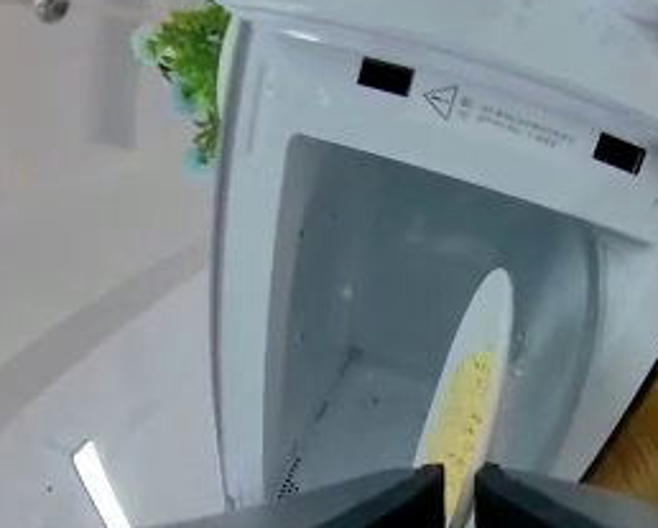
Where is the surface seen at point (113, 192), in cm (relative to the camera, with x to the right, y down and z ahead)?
(-146.2, -47.1, 262.5)

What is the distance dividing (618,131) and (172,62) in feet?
1.092

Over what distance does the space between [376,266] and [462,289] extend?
107 millimetres

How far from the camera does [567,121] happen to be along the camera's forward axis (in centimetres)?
12.6

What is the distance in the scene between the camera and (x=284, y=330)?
0.232 m

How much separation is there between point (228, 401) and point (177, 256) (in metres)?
1.928

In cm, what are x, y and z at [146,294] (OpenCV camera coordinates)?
(-86.8, 13.6, 187.9)

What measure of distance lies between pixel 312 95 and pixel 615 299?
0.578 ft

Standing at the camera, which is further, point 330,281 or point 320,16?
point 330,281

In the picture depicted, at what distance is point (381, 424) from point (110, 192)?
9.050 ft

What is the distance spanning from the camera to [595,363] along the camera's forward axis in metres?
0.161

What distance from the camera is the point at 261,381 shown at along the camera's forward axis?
9.04 inches

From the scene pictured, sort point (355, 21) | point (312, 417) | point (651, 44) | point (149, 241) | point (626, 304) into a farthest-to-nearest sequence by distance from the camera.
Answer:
1. point (149, 241)
2. point (312, 417)
3. point (626, 304)
4. point (355, 21)
5. point (651, 44)

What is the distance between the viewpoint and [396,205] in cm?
43.0

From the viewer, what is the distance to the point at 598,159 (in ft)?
0.415

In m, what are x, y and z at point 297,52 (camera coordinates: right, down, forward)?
(-0.017, -0.089, 0.159)

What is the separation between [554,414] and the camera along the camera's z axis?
18.9 centimetres

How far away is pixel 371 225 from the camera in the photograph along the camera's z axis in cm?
44.2

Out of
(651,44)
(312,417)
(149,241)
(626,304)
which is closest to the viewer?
(651,44)

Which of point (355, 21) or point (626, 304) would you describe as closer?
point (355, 21)

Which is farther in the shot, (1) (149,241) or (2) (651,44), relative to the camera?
(1) (149,241)

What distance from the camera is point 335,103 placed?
0.161 metres

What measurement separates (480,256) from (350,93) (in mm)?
311
